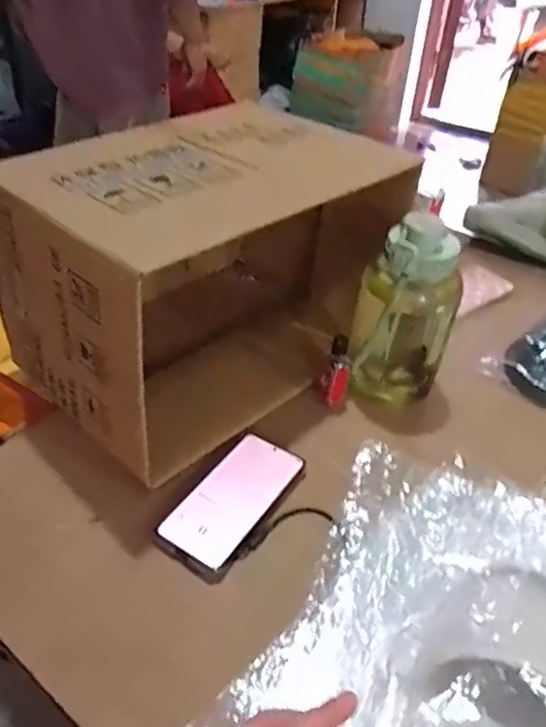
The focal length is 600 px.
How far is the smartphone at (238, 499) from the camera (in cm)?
59.4
